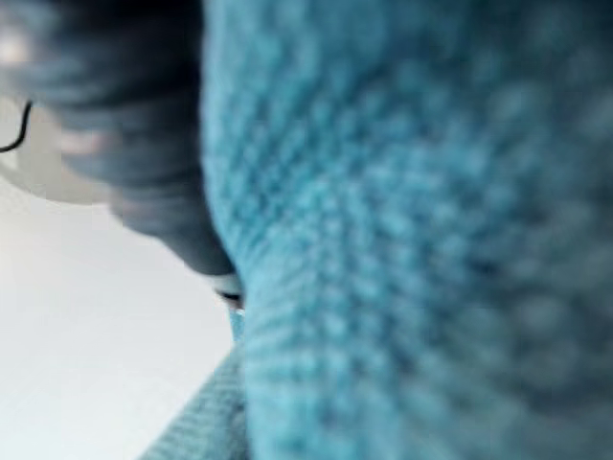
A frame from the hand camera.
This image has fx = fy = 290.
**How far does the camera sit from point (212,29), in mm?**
48 mm.

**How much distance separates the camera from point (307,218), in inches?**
It's 2.4 in away.

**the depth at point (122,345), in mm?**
Roughly 522 mm from the viewpoint.

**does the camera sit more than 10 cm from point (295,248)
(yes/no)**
no

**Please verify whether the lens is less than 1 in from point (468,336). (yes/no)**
no

